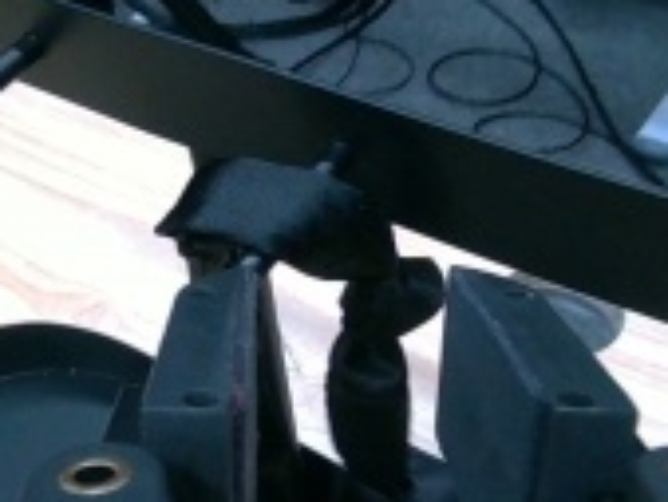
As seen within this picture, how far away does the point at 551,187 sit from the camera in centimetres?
12.2

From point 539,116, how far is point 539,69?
11.6 centimetres

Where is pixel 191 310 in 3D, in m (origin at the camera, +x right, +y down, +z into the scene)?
(-0.015, 0.006, 0.092)

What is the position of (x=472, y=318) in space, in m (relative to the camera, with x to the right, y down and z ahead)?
(0.015, 0.007, 0.093)

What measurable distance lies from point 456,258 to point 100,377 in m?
0.156

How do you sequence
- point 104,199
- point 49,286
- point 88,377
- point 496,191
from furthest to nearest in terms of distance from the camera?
point 104,199, point 49,286, point 88,377, point 496,191

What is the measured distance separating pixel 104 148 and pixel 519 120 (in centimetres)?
103.1

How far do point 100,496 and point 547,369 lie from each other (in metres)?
0.042

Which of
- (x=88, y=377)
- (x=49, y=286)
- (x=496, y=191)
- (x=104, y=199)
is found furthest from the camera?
(x=104, y=199)

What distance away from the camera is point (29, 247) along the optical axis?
387 millimetres

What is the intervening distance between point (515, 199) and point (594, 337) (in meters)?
0.224

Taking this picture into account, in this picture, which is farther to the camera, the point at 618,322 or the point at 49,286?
the point at 49,286

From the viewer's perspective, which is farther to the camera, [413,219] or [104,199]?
[104,199]

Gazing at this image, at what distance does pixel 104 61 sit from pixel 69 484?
102 mm

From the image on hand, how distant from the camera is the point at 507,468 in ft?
0.265

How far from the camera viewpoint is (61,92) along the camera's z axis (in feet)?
0.549

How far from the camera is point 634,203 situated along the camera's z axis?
117 mm

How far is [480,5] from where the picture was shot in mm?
1585

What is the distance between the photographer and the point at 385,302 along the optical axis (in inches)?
5.41

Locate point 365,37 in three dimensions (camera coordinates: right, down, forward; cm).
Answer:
(5.3, -37.3, 154.8)

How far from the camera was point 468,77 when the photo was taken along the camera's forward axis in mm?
1456

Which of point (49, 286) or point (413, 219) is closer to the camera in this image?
point (413, 219)

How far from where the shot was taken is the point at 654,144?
1.287 metres
